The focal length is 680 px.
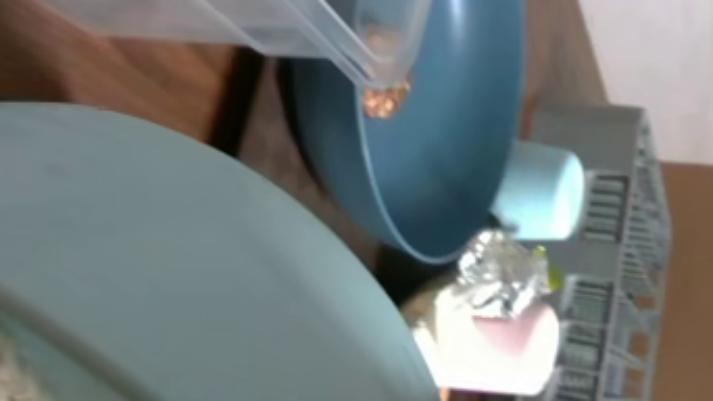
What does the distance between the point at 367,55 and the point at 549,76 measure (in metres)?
0.540

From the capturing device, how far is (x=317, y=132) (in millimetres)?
281

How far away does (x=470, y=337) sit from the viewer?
373 millimetres

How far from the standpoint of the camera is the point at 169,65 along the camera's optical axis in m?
0.245

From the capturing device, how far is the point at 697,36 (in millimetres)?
738

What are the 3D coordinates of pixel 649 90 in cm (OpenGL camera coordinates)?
(39.9, 15.0, -88.7)

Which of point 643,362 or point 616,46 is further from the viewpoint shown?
point 643,362

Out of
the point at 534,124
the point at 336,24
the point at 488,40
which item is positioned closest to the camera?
the point at 336,24

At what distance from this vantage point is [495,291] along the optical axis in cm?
37.7

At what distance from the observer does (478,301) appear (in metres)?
0.369

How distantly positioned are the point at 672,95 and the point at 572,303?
45.8 centimetres

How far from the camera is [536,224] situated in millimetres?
414

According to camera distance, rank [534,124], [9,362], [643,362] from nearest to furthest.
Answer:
1. [9,362]
2. [534,124]
3. [643,362]

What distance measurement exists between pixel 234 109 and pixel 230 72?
0.015m

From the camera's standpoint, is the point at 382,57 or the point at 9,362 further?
the point at 382,57

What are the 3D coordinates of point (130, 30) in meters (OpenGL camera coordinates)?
(-0.063, 0.048, -0.200)

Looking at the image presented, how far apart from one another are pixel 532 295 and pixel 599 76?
574 mm

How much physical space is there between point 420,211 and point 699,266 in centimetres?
84.0

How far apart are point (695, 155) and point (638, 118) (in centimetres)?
55.6

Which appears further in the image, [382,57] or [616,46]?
[616,46]

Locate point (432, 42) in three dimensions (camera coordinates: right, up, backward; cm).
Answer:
(4.6, 9.2, -39.9)

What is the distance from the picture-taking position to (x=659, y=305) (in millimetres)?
983

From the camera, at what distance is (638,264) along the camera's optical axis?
0.852 m
